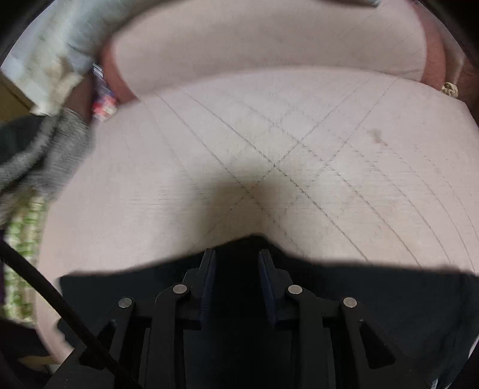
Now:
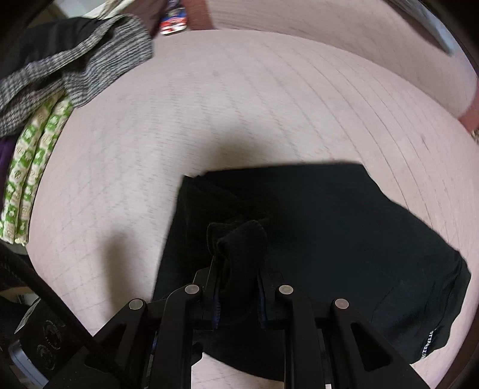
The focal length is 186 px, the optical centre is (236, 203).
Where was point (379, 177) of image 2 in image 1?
[334, 234]
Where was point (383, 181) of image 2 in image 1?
[342, 237]
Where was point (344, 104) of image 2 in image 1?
[260, 139]
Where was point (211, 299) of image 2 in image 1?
on the gripper
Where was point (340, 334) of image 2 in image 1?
on the gripper
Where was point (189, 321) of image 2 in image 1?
on the gripper
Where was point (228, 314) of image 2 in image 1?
on the gripper
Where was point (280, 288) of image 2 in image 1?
on the gripper
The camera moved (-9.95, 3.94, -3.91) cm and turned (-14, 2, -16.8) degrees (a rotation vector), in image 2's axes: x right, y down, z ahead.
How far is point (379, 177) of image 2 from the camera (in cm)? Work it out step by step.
Match in image 1: (334, 234)
Lens distortion: too large to triangulate
Depth by eye ≈ 15.8 cm
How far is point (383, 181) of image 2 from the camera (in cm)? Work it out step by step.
Match in image 1: (342, 237)
Lens distortion: too large to triangulate
Depth by eye ≈ 15.6 cm
